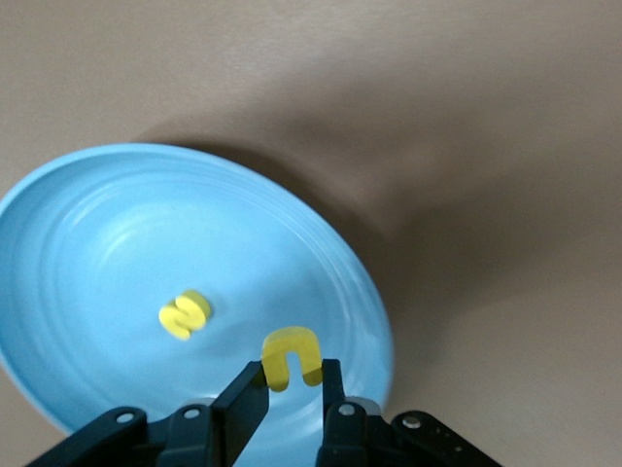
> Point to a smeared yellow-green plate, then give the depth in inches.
This photo doesn't show any smeared yellow-green plate.
> Estimate how far the spot at (562,120) lies from the spot at (556,145) in the physical scene. (in inches)
Roughly 0.4 in in a straight line.
> Under 4.5 in from the camera, the spot at (245,338)?
no
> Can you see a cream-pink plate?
no
> Roughly how far is the spot at (192,168) from the blue plate at (117,253) in the actual scene? (in inches)
Just about 2.6 in.
